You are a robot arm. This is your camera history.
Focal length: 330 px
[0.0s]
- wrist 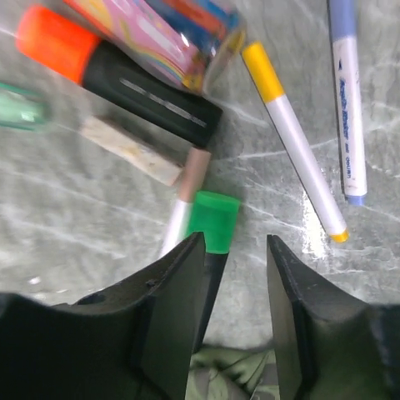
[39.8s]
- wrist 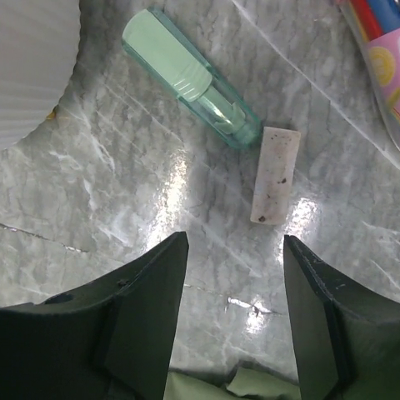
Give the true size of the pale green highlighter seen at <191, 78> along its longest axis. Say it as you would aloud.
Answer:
Three inches
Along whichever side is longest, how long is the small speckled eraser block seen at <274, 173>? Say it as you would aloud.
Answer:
Two inches
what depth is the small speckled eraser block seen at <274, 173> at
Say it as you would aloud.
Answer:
Seven inches
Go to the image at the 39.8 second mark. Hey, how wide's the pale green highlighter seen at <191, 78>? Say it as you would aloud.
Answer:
One inch
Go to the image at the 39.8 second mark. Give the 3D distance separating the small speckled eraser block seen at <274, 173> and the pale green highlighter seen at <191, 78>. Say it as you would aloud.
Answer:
Three inches
